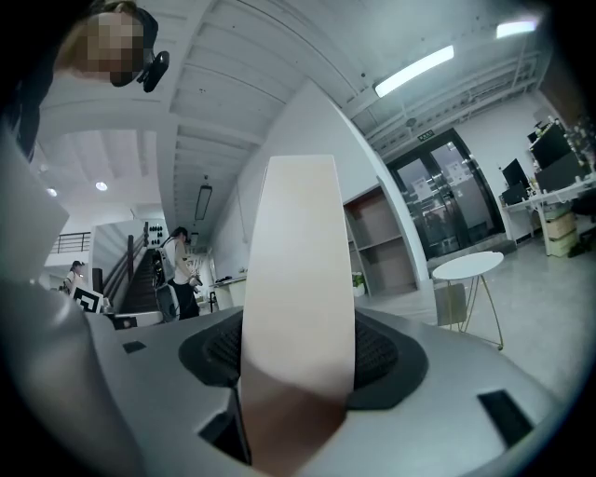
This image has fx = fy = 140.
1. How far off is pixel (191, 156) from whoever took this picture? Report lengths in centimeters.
161.9 cm.
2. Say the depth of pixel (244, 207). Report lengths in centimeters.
215.1 cm.
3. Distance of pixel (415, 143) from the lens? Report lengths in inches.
84.7 in.
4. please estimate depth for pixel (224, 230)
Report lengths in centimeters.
300.7 cm.
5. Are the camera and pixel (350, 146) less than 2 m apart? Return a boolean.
True
